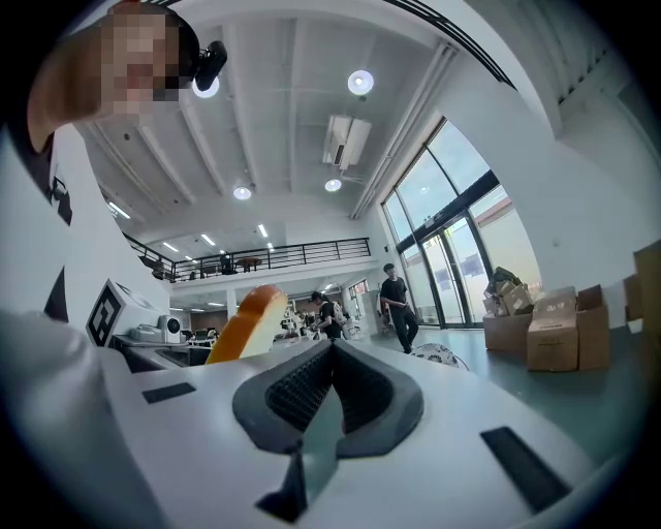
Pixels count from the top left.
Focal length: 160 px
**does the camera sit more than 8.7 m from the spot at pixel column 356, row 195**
No.

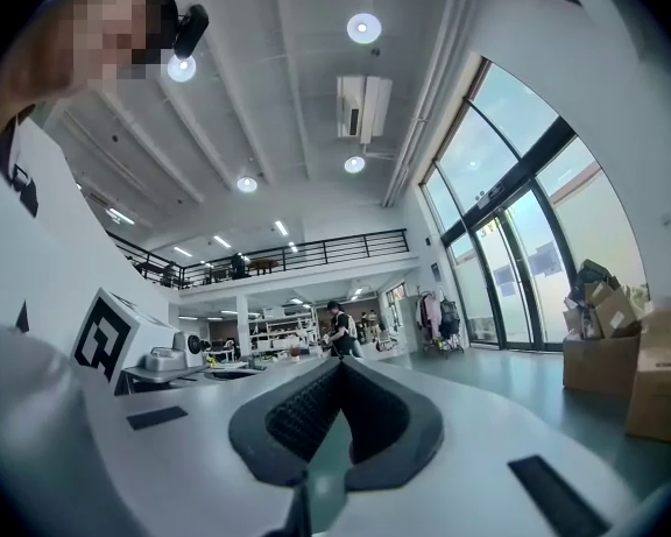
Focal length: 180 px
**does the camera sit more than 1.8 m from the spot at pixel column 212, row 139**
Yes.

